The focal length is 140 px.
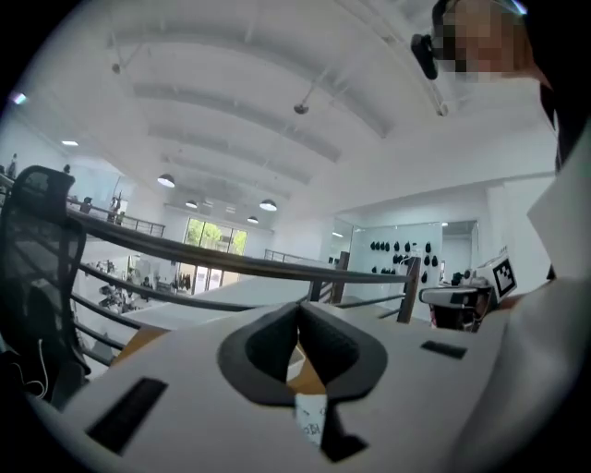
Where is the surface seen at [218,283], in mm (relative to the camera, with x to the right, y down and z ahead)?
(-4038, 2527, 6431)

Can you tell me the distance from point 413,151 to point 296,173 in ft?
11.53

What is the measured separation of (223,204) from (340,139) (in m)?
5.14

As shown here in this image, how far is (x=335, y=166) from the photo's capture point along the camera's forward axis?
3666 mm

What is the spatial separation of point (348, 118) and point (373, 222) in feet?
10.29

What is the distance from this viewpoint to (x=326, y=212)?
11.798 feet

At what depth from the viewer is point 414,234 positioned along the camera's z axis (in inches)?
122.97

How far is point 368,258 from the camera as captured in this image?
4237mm

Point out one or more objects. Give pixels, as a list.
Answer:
- pouch (309, 424)

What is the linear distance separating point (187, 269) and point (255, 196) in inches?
205.24

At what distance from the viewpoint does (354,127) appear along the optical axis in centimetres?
238.7

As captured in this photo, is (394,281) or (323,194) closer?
(394,281)

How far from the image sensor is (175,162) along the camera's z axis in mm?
3743

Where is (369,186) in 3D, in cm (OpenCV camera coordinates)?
(145.0, -95.7, 247.8)

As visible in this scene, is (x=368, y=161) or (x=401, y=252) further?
(x=401, y=252)

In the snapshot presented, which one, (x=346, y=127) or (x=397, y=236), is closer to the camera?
(x=346, y=127)

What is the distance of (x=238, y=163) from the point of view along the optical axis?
4.20 metres

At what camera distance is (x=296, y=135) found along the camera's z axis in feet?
9.75
